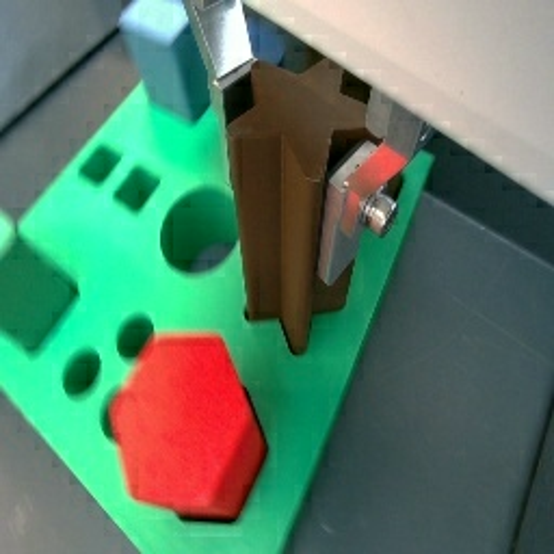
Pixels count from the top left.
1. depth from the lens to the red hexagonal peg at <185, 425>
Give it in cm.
12.2 centimetres
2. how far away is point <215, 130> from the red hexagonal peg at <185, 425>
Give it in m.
0.181 metres
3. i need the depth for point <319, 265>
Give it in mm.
142 millimetres
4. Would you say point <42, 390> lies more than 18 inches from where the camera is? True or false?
False
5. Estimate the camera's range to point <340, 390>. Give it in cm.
17.4 centimetres
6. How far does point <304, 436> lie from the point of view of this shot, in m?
0.166 metres
